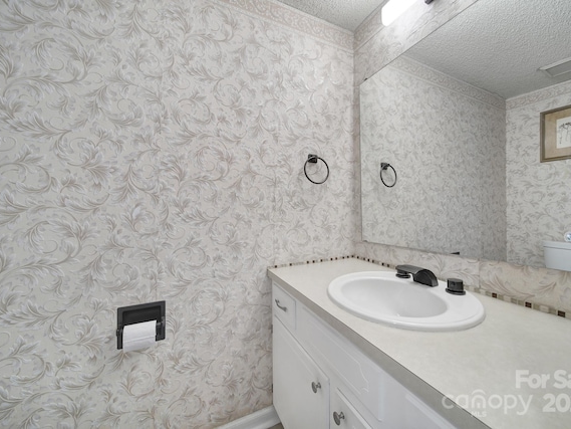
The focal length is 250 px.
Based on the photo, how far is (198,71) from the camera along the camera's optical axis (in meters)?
1.11

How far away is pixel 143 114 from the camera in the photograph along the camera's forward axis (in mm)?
1029

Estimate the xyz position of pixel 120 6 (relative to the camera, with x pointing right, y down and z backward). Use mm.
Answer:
(-644, -818, -1004)

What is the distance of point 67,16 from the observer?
37.1 inches

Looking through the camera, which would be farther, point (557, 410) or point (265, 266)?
point (265, 266)

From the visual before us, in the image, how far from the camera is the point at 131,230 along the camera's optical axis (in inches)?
40.1

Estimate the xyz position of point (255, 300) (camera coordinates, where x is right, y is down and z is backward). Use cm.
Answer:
(-15, 43, -123)

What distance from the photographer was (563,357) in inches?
20.1

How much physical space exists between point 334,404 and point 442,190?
0.91m

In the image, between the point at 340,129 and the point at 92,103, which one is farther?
the point at 340,129

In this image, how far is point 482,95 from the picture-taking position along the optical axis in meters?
0.88

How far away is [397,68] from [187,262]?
1.37m

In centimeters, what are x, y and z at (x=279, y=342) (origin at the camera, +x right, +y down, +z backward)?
(-2, 59, -114)

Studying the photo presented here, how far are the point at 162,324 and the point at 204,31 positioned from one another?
1.28 meters

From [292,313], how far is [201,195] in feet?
2.12

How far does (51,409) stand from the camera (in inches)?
36.7

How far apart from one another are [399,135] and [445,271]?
27.2 inches

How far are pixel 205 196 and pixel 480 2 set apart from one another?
50.6 inches

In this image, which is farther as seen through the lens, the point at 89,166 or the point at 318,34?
the point at 318,34

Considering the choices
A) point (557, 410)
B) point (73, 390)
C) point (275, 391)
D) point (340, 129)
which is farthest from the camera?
point (340, 129)

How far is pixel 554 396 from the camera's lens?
1.39ft

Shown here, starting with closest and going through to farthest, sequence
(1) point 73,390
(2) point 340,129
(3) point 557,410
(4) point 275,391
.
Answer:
(3) point 557,410 < (1) point 73,390 < (4) point 275,391 < (2) point 340,129

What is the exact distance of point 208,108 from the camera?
112 centimetres
